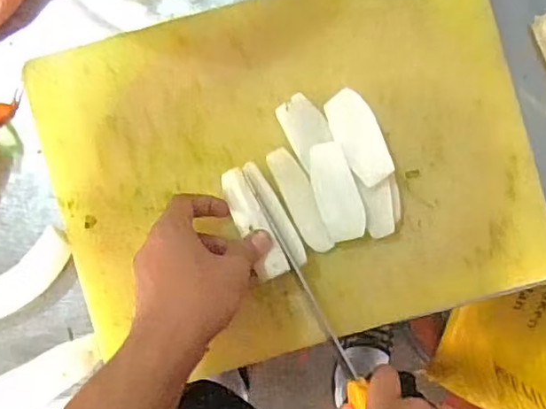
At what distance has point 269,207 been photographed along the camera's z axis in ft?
1.596

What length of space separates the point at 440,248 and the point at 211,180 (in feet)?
0.682

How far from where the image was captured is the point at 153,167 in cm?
51.5

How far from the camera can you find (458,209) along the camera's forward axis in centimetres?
51.2

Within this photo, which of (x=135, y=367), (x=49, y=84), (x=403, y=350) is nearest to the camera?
(x=135, y=367)

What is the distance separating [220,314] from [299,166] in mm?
165

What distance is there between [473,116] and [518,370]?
0.363m

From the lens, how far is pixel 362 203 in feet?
1.647

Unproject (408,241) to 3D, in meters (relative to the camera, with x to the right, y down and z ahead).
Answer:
(0.117, 0.032, 0.513)

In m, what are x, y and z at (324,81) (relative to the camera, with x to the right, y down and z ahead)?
(0.045, -0.107, 0.527)

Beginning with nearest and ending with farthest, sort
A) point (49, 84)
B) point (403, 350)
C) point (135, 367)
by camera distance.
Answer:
point (135, 367) → point (49, 84) → point (403, 350)

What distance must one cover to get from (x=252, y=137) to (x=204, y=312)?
192 mm

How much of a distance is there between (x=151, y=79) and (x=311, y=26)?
14.4 cm

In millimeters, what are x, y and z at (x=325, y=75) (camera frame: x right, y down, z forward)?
(46, -112, 527)

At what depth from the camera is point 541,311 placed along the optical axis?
0.693m

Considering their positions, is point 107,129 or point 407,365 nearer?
point 107,129

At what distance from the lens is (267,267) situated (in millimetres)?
478

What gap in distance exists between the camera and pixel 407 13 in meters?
0.518

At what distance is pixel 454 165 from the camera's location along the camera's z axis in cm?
51.6

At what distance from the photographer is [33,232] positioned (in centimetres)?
52.9

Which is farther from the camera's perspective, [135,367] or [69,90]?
[69,90]

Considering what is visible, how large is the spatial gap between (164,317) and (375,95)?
0.276 m
